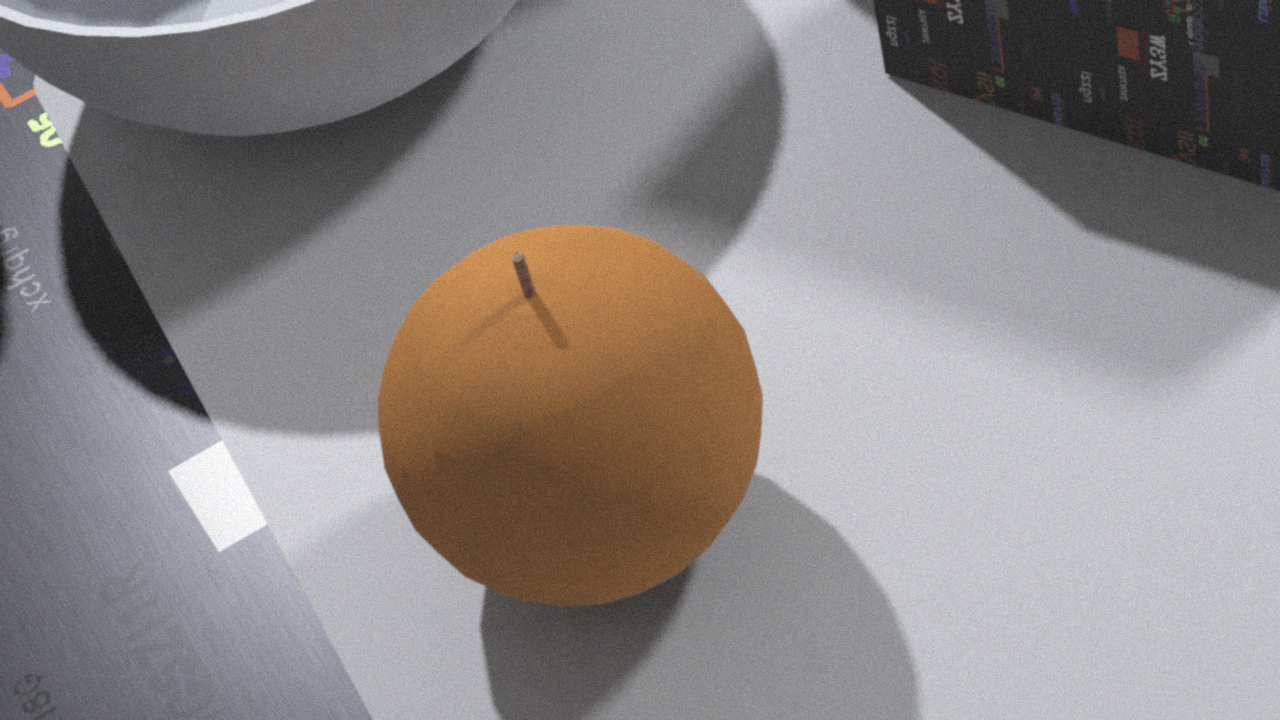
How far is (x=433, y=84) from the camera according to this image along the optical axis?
0.622m

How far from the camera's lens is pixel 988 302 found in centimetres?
53.3

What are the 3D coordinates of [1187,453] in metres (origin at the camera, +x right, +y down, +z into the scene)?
(0.113, 0.019, 0.494)

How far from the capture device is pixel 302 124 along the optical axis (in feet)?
1.930

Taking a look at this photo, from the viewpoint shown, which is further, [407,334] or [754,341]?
[754,341]

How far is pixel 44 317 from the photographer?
23.32 inches

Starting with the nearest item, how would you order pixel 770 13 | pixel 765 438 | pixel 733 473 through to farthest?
pixel 733 473, pixel 765 438, pixel 770 13

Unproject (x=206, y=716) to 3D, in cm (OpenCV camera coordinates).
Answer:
(-9.0, 7.4, 49.9)

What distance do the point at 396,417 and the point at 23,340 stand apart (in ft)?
0.526

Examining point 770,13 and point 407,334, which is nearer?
point 407,334

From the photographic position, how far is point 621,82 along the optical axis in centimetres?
60.8

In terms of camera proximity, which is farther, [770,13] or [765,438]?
[770,13]

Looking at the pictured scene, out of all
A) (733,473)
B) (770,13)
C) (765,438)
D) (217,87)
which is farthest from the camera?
(770,13)

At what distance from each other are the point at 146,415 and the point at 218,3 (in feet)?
0.480

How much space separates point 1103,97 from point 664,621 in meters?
0.162

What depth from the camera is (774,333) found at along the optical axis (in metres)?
0.539

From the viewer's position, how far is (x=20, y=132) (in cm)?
64.4

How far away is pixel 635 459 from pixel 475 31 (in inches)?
6.68

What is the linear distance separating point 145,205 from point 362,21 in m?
0.098

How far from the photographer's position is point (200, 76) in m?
0.553

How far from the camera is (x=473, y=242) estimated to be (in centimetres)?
57.9

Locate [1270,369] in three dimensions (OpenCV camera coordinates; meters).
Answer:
(0.133, 0.002, 0.504)

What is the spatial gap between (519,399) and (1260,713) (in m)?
0.151
